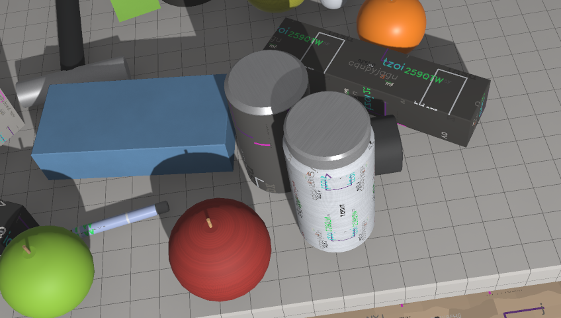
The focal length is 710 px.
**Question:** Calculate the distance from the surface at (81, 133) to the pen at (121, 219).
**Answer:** 3.5 inches

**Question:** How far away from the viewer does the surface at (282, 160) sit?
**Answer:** 23.0 inches

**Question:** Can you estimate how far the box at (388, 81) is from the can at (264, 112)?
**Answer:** 6.1 inches

